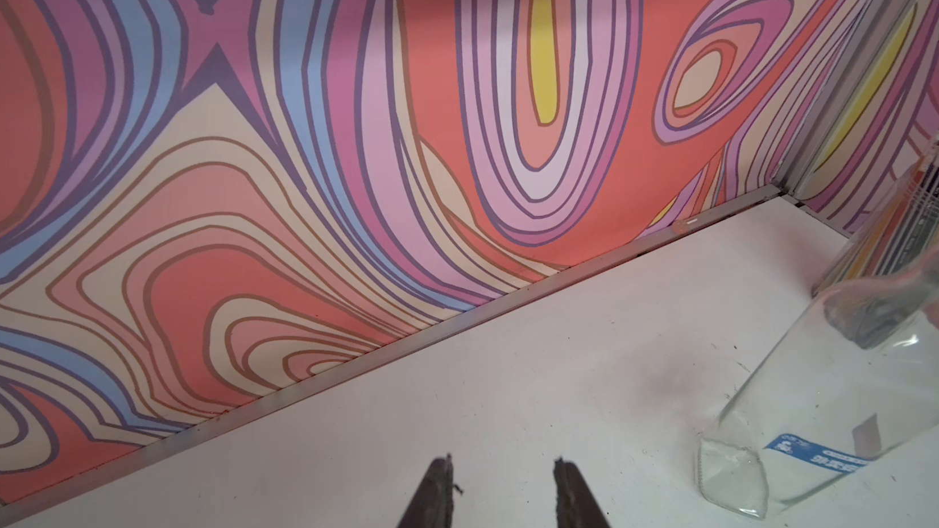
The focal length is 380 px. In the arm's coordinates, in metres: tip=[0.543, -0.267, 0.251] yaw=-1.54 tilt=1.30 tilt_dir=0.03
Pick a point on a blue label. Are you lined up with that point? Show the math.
Blue label: pixel (814, 458)
Where the gripper would land if lowered straight down: below the picture
Offset right in the picture ≈ 0.179 m
Offset up in the picture ≈ 0.056 m
Picture right, in the arm's axes = (cos(yaw), sin(yaw)) = (cos(-1.54), sin(-1.54)) = (0.031, -1.000)
Picture up, in the arm's axes = (-sin(yaw), cos(yaw)) = (1.000, 0.031)
Move = offset right * picture right + offset up * picture up = 0.179 * (0.031, -1.000) + 0.056 * (1.000, 0.031) = (0.062, -0.177) m
New position = tip + move = (0.543, -0.267) + (0.062, -0.177) = (0.605, -0.444) m
Distance to move = sqrt(0.062^2 + (-0.177)^2) = 0.188 m
Lined up (within 0.02 m)? 0.188 >= 0.02, so no
